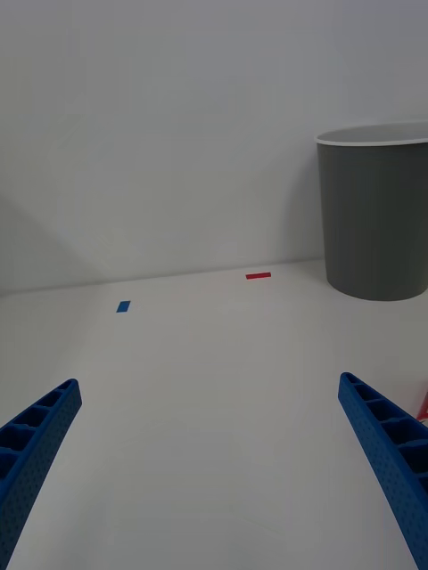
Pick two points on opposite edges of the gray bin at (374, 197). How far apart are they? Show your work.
Actual size ≈ 28.1 cm
Edges: (371, 126), (371, 299)
Size in the image = 299 - 126 = 173 px
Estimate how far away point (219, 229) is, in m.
0.652
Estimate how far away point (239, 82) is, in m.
0.535
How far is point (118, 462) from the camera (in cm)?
33.1
